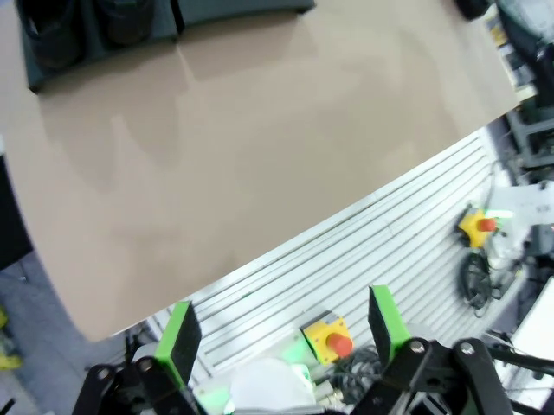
- Please tell me whether pixel x=423, y=28 or pixel x=63, y=240 is farther from the camera. Answer in JSON.
- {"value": "pixel x=423, y=28"}
- Please verify whether the lens is less than 100 cm from pixel x=457, y=147. Answer in JSON.
- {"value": true}
- Give me the range from the camera to pixel x=196, y=129. Answer in cm. Roughly is fine. Answer in JSON.
- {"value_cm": 42}
- What's the camera depth reading for pixel x=207, y=122 in cm? Roughly is fine. Answer in JSON.
- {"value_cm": 42}
